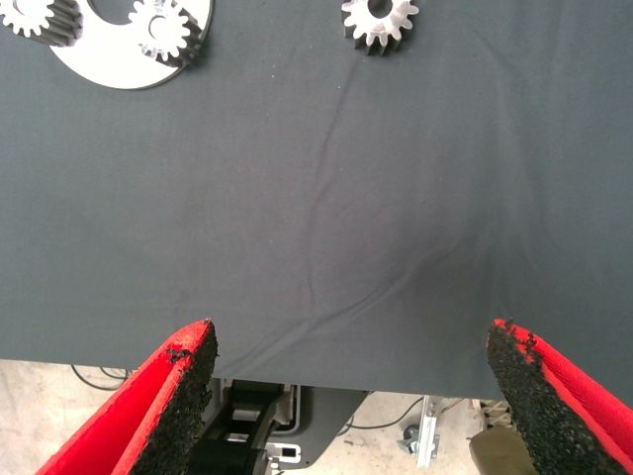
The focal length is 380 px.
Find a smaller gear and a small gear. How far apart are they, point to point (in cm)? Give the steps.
Smaller gear: at (51, 22), depth ≈ 25.6 cm
Small gear: at (363, 27), depth ≈ 25.4 cm
Difference in the image plane ≈ 21.2 cm
Depth difference = 25.6 - 25.4 = 0.2 cm
Distance = √(difference in the image plane² + depth difference²) = √(21.2² + 0.2²) = 21.2 cm
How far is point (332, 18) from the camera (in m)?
0.277
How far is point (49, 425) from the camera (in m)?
1.288
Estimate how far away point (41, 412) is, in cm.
128.4
